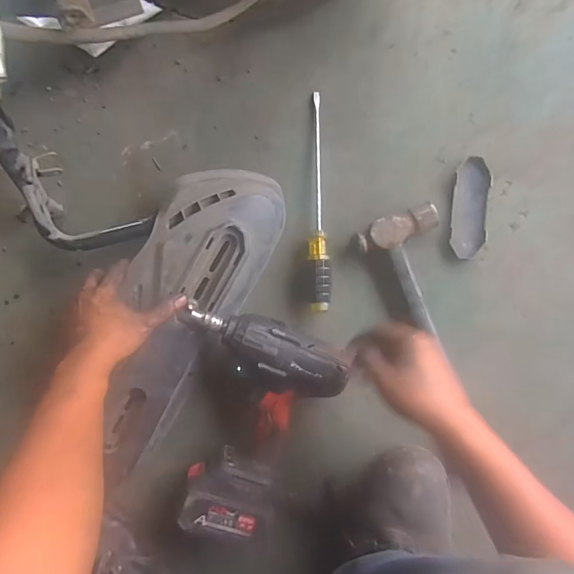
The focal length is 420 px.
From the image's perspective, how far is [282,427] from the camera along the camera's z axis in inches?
20.36

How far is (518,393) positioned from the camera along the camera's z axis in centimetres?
52.8

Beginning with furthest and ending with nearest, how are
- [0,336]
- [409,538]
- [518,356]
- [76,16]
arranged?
[0,336], [518,356], [409,538], [76,16]

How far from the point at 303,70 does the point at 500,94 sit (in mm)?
262

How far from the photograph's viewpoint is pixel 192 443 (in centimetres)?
58.7

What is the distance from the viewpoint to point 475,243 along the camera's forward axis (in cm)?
53.9

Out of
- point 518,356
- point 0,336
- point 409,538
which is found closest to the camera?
point 409,538

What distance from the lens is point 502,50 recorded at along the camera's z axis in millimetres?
545

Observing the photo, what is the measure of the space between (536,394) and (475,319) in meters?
0.12

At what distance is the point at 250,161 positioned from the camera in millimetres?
581

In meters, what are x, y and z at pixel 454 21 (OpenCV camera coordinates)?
(0.219, -0.347, 0.549)

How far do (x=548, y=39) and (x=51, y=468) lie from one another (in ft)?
2.38

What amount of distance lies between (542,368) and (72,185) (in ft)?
2.25

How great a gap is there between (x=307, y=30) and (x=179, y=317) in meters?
0.41

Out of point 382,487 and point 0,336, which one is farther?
point 0,336

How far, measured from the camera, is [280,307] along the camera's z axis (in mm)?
580

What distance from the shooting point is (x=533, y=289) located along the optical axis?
0.54 metres

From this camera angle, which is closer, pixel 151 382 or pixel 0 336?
pixel 151 382

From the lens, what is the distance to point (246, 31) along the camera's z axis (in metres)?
0.57

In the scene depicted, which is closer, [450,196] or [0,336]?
[450,196]

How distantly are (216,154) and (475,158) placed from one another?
1.133 feet

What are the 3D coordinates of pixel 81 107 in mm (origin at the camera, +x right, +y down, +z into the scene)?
(-294, -257, 601)

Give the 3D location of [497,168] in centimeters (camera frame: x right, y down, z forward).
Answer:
(27.3, -15.3, 54.4)
